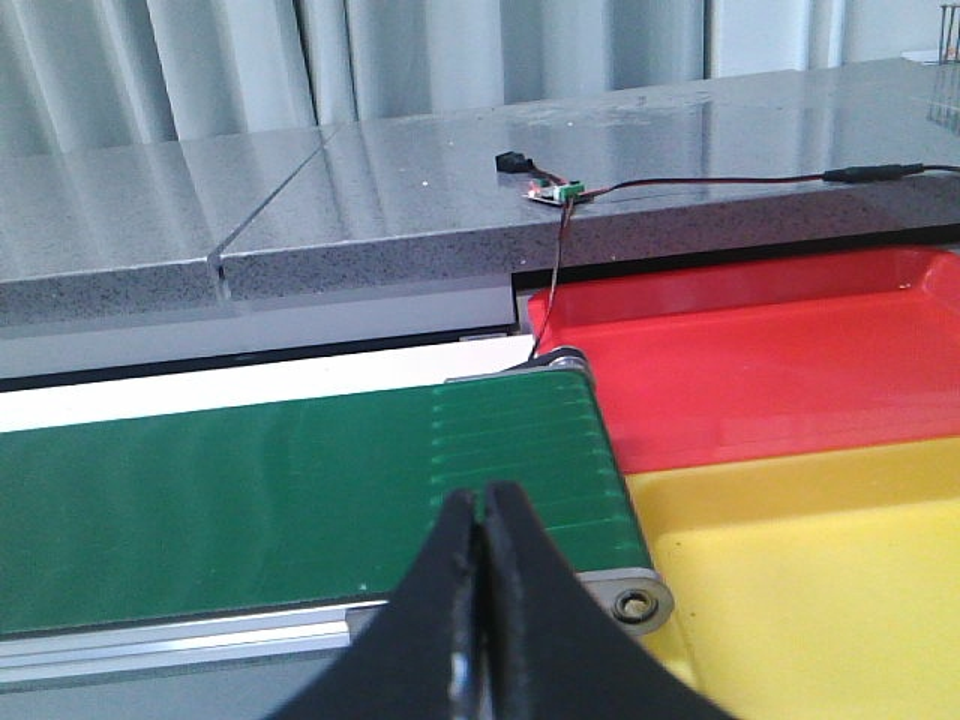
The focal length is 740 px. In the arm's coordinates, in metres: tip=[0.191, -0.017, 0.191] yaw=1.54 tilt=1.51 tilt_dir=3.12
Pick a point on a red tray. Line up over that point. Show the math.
Red tray: pixel (744, 360)
Spot straight below the gripper: below the picture
Offset right in the picture: about 0.166 m
Offset up in the picture: about 0.380 m
Picture right, in the arm's axes = (cos(yaw), sin(yaw)) = (cos(1.54), sin(1.54)) = (0.031, 1.000)
Picture up, in the arm's axes = (-sin(yaw), cos(yaw)) = (-1.000, 0.031)
Move = offset right * picture right + offset up * picture up = 0.166 * (0.031, 1.000) + 0.380 * (-1.000, 0.031) = (-0.375, 0.178) m
Target = tip + move = (0.191, -0.017) + (-0.375, 0.178) = (-0.184, 0.161) m
Length of the move = sqrt((-0.375)^2 + 0.178^2) = 0.415 m
Lined up already (within 0.02 m)? 0.415 >= 0.02, so no
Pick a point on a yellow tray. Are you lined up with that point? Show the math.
Yellow tray: pixel (807, 566)
Spot straight below the gripper: below the picture
Offset right in the picture: about 0.131 m
Offset up in the picture: about 0.179 m
Picture right, in the arm's axes = (cos(yaw), sin(yaw)) = (cos(1.54), sin(1.54)) = (0.031, 1.000)
Picture up, in the arm's axes = (-sin(yaw), cos(yaw)) = (-1.000, 0.031)
Move = offset right * picture right + offset up * picture up = 0.131 * (0.031, 1.000) + 0.179 * (-1.000, 0.031) = (-0.175, 0.137) m
Target = tip + move = (0.191, -0.017) + (-0.175, 0.137) = (0.016, 0.120) m
Length of the move = sqrt((-0.175)^2 + 0.137^2) = 0.222 m
Lined up (within 0.02 m)? 0.222 >= 0.02, so no
